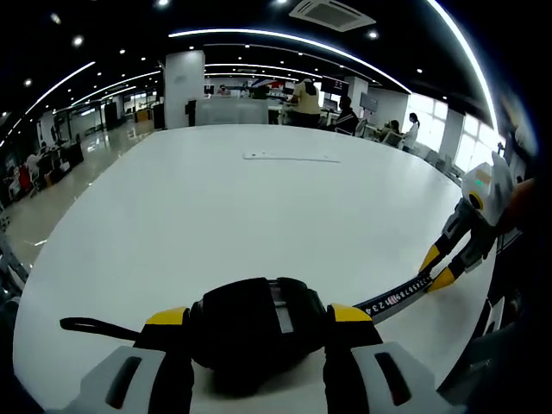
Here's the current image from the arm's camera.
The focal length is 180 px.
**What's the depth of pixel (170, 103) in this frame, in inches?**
Approximately 140.7 inches.

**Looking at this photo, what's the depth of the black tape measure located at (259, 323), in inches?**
Approximately 2.8 inches.

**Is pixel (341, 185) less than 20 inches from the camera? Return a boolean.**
True

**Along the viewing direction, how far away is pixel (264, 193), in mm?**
Approximately 313 millimeters.

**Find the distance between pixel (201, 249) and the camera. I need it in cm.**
Approximately 20.6 centimeters.

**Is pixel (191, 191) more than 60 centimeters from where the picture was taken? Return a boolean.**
False

